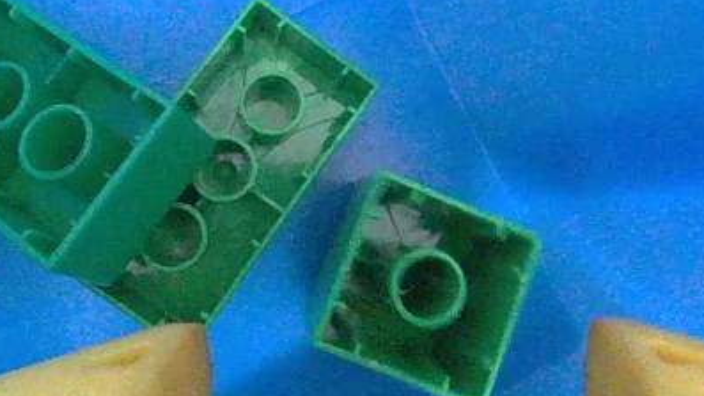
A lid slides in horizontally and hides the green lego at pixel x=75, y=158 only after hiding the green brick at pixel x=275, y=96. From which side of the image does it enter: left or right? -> right
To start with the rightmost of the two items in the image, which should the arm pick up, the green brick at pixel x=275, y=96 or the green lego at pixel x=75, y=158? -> the green brick
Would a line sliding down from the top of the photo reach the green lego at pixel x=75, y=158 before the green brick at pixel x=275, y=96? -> no
